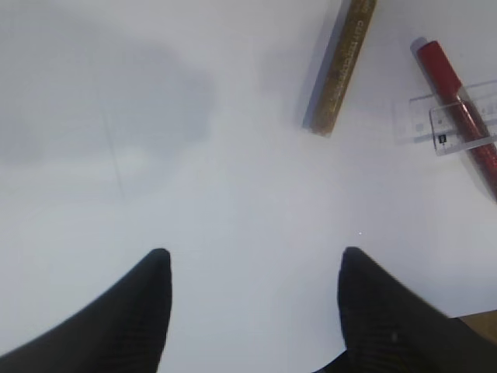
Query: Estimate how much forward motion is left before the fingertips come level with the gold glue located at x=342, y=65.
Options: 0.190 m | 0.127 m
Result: 0.127 m
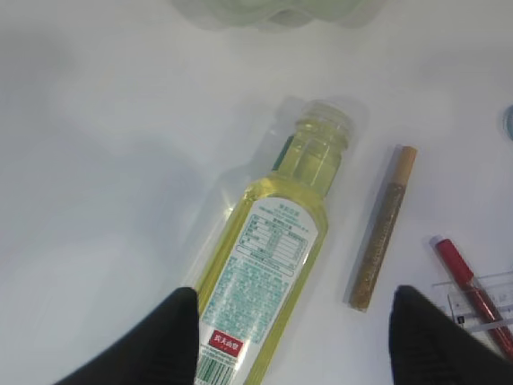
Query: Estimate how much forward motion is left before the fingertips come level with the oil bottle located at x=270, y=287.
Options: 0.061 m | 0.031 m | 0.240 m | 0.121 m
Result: 0.121 m
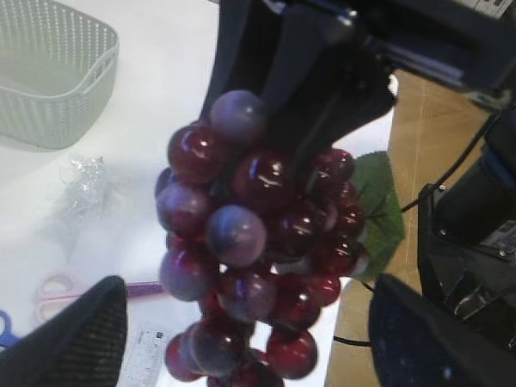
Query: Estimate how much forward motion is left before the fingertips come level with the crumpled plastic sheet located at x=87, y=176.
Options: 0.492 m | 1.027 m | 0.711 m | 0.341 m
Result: 0.341 m
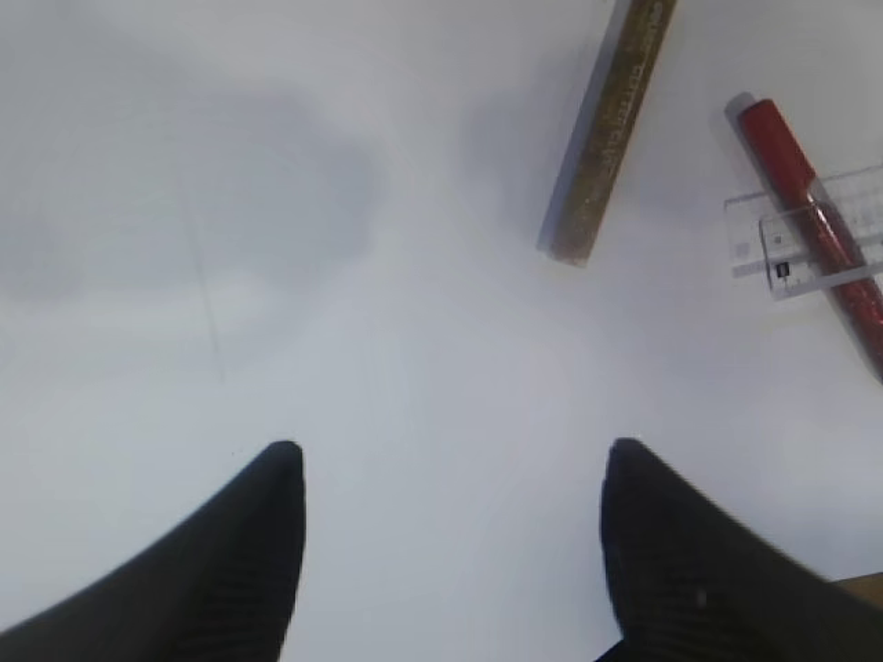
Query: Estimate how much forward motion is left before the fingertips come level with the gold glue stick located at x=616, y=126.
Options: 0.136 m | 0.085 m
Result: 0.136 m
